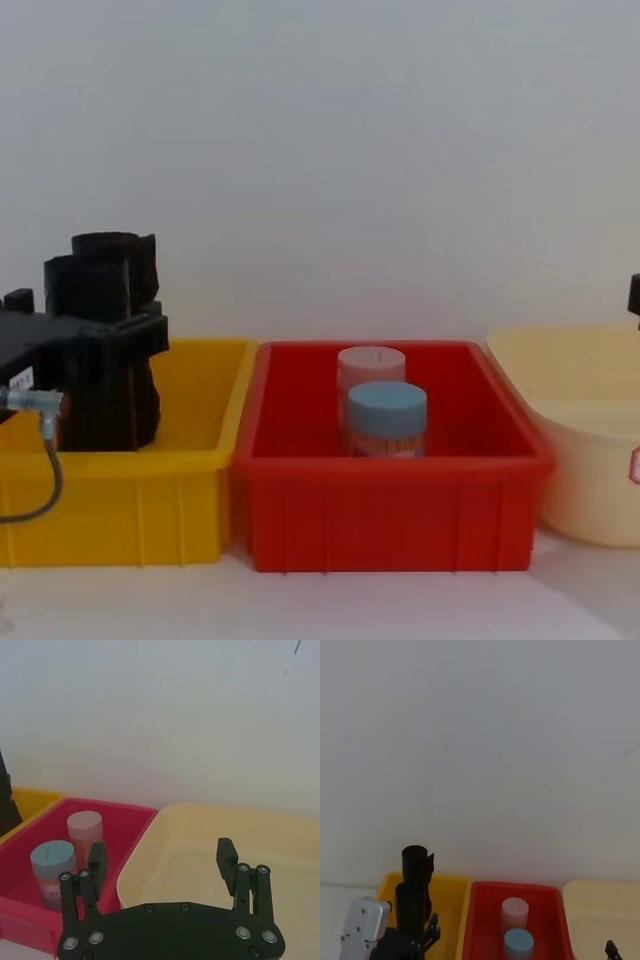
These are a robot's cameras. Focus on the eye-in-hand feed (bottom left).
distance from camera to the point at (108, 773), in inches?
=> 19.4 in.
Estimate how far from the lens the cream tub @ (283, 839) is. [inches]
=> 16.6 in.
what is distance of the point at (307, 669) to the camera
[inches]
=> 13.2 in.
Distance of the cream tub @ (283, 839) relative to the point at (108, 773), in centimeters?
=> 32.3 cm.
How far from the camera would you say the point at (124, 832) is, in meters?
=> 0.455 m.
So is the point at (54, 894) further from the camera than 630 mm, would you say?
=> Nope.
